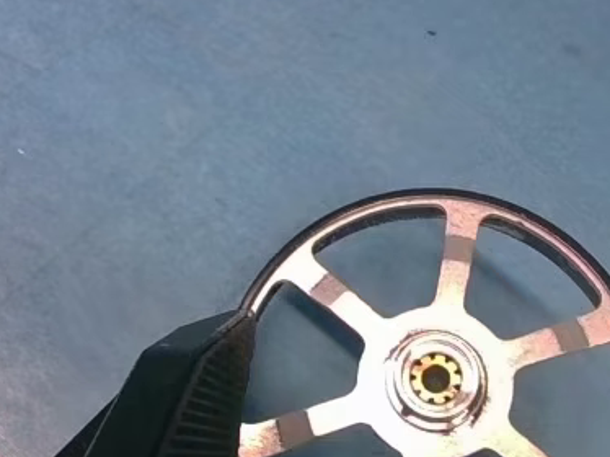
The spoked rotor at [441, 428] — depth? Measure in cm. Depth: 10.6 cm.
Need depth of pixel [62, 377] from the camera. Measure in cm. 14.0 cm.
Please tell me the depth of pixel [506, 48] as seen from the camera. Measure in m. Roughly 0.196 m from the viewpoint.
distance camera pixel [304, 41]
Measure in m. It's about 0.187 m away.
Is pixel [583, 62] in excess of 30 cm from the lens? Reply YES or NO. NO.
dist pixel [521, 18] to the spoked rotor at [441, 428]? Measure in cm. Somewhere around 14.6 cm.
